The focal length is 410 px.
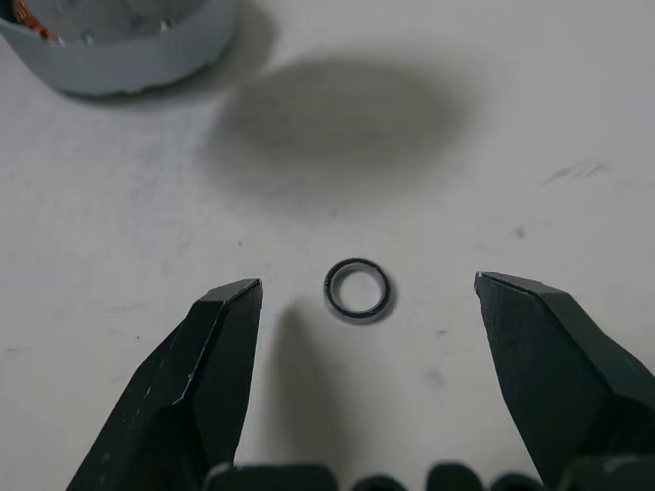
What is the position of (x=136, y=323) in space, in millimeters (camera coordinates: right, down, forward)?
(-55, 23, 119)

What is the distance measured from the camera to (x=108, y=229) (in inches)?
5.31

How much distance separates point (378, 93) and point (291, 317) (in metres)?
0.105

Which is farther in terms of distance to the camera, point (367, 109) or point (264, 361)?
point (367, 109)

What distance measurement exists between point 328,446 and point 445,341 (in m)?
0.044

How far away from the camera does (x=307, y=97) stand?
17.0 cm

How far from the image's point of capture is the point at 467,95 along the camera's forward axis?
0.168m

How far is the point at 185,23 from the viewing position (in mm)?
155

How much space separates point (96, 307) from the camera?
0.122m

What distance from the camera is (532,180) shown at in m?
0.149

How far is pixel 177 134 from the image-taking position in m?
0.157

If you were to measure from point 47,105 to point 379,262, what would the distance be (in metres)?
0.148

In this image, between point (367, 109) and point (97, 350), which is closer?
point (97, 350)

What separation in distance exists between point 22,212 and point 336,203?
109 mm

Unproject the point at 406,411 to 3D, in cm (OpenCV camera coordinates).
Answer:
(2.3, 4.5, 10.8)

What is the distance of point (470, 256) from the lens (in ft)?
0.439

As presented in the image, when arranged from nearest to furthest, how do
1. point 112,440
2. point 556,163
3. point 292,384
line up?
point 112,440 < point 292,384 < point 556,163

